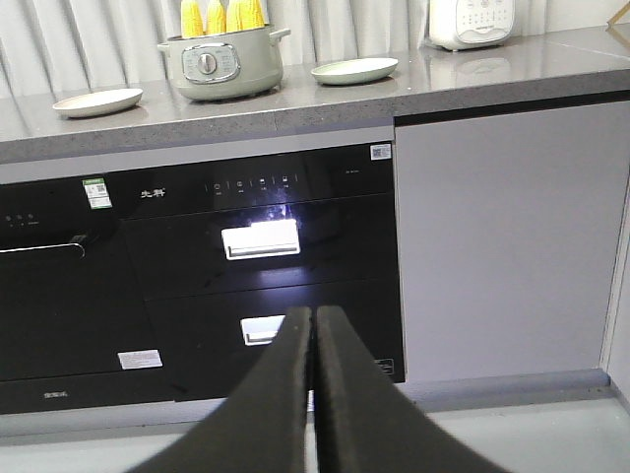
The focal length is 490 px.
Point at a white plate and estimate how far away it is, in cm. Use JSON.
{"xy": [80, 107], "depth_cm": 104.5}
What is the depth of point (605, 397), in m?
1.23
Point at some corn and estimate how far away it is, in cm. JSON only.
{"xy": [191, 15], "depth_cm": 109.5}
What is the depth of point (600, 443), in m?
1.12
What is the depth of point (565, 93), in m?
0.89
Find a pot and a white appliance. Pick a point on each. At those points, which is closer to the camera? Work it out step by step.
Pot: pixel (239, 63), depth ≈ 106.5 cm
White appliance: pixel (460, 24), depth ≈ 124.7 cm
Compare the depths: 106.5 < 124.7
Closer to the camera: pot
